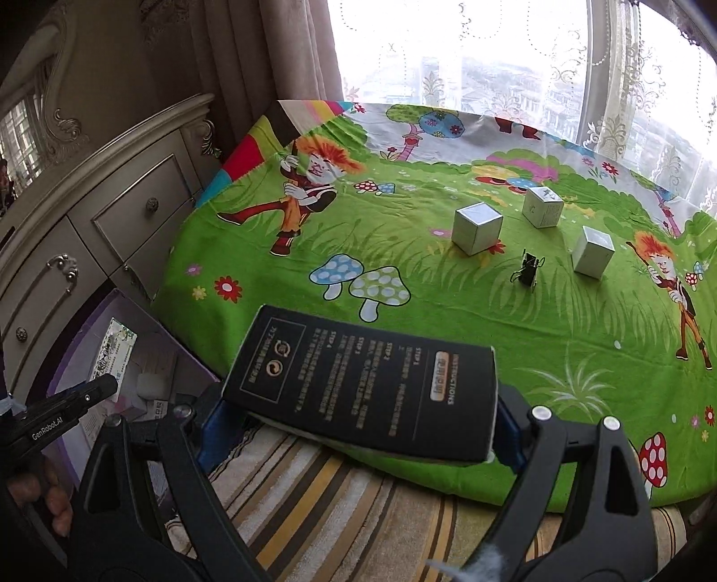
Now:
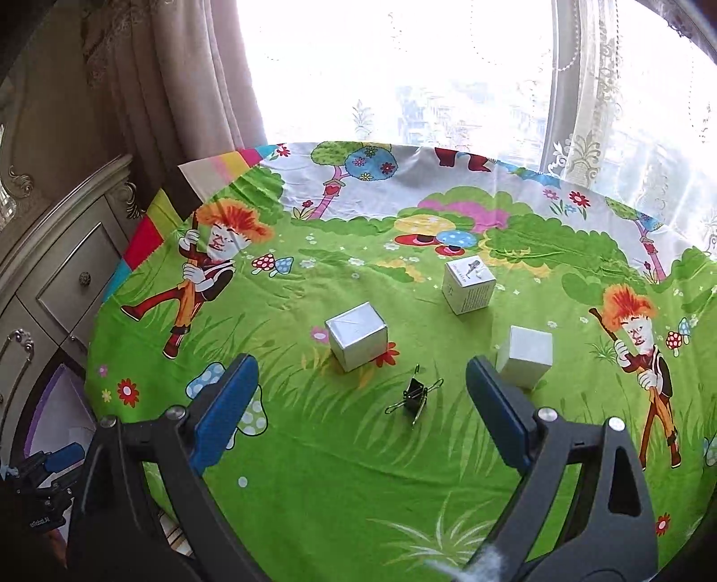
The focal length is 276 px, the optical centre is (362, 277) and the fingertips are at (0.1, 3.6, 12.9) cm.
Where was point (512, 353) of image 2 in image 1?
[588, 239]
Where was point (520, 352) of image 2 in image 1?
[593, 239]
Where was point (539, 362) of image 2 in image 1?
[606, 247]
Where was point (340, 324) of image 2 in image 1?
[468, 212]
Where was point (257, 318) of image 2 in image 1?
[375, 222]
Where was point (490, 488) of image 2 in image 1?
[592, 343]
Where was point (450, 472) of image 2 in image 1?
[563, 327]
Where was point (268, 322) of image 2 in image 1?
[386, 224]
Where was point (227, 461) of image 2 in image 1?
[377, 329]
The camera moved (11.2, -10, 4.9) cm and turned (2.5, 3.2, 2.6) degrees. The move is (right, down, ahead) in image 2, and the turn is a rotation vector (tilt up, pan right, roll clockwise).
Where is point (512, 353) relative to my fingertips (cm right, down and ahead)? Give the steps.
Match in image 1: (588, 239)
Lens distortion: too large to triangulate
Estimated depth ≈ 18.6 cm
Right of the camera ≈ 11.6 cm
Down from the camera ≈ 5.9 cm
Offset = (right, down, depth) - fingertips = (11.6, 5.9, 18.6) - (0.1, 3.6, 12.9) = (11.5, 2.3, 5.7) cm
Would the fingertips close on that exact spot? no
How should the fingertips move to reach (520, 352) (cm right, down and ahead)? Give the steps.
Match in image 1: (593, 239)
Lens distortion: too large to triangulate
Estimated depth ≈ 18.5 cm
Right of the camera ≈ 12.3 cm
Down from the camera ≈ 5.8 cm
Offset = (right, down, depth) - fingertips = (12.3, 5.8, 18.5) - (0.1, 3.6, 12.9) = (12.2, 2.2, 5.6) cm
Would the fingertips close on that exact spot? no
